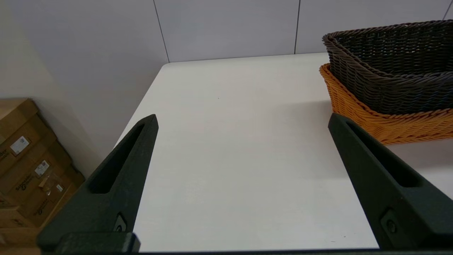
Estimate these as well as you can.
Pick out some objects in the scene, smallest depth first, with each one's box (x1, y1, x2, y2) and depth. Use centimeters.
1. orange wicker basket: [320, 63, 453, 144]; 33.1 cm
2. dark brown wicker basket: [323, 20, 453, 114]; 45.0 cm
3. brown cardboard box: [0, 98, 38, 144]; 81.0 cm
4. brown cardboard box: [0, 115, 50, 176]; 83.0 cm
5. brown cardboard box: [0, 141, 71, 205]; 84.3 cm
6. brown cardboard box: [0, 175, 71, 228]; 95.0 cm
7. brown cardboard box: [0, 185, 77, 247]; 99.0 cm

